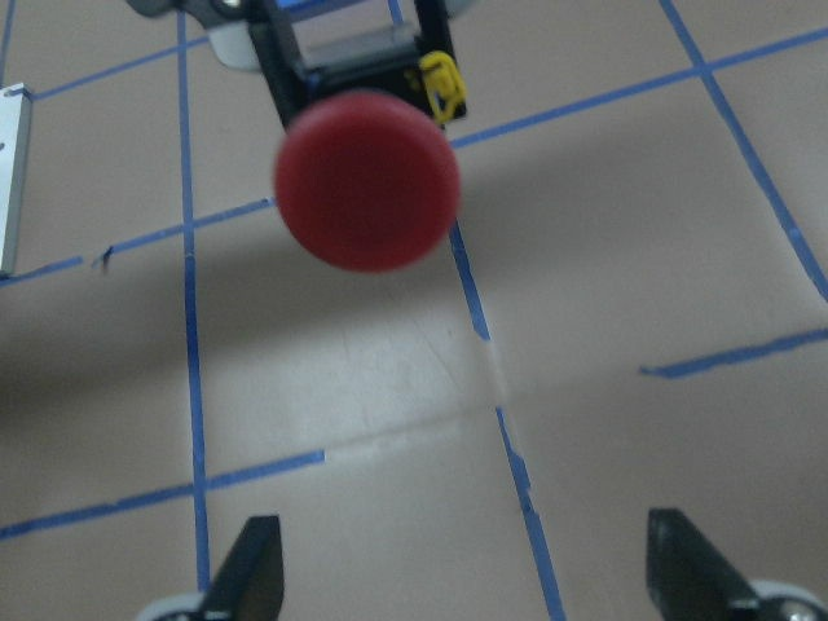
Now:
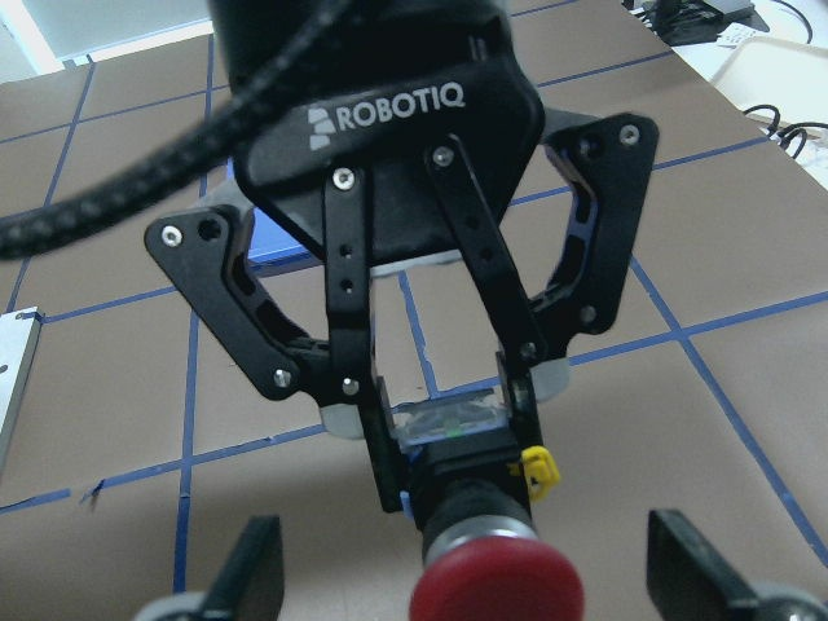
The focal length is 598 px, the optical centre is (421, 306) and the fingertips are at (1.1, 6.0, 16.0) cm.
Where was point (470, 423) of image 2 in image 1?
[375, 45]
